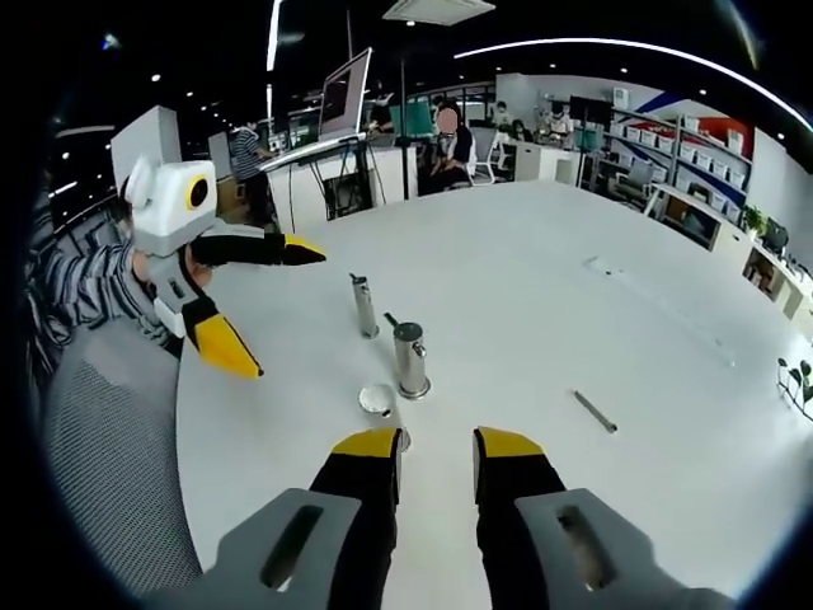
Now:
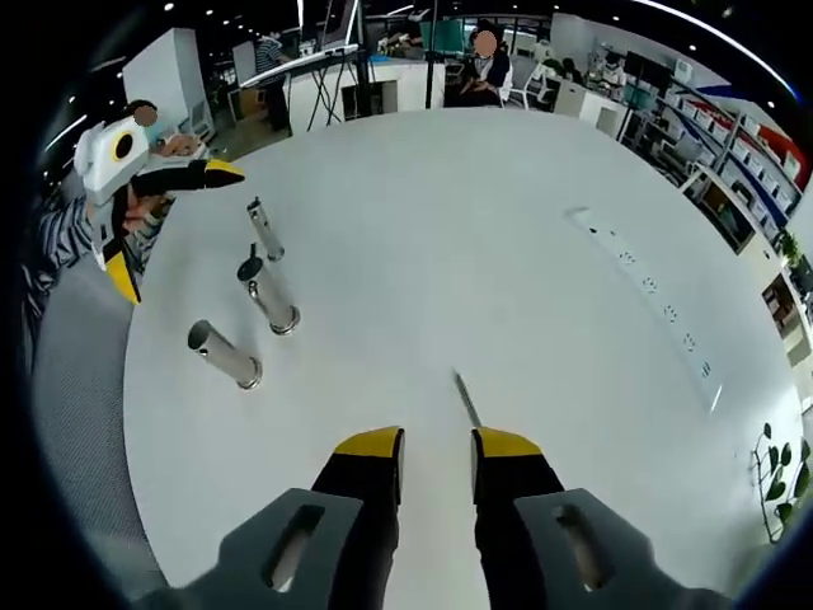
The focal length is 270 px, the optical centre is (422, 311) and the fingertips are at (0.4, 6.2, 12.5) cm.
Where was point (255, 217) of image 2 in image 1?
[365, 292]
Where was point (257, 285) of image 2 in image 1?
[420, 346]
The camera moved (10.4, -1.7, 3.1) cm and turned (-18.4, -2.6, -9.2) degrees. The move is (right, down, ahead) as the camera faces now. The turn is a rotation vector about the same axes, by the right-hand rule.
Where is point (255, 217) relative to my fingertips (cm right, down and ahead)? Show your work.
Same point in image 1: (365, 292)
Lens distortion: too large to triangulate
Estimated depth ≈ 17.9 cm
Right of the camera ≈ -13.6 cm
Down from the camera ≈ -7.6 cm
From the fingertips = (right, down, depth) - fingertips = (-13.6, -7.6, 17.9) - (0.4, 6.2, 12.5) = (-14.0, -13.8, 5.4) cm
Between the fingers? no
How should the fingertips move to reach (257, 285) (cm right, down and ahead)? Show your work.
Same point in image 1: (420, 346)
Lens distortion: too large to triangulate
Estimated depth ≈ 13.5 cm
Right of the camera ≈ -9.7 cm
Down from the camera ≈ -1.5 cm
From the fingertips = (right, down, depth) - fingertips = (-9.7, -1.5, 13.5) - (0.4, 6.2, 12.5) = (-10.1, -7.7, 1.0) cm
Between the fingers? no
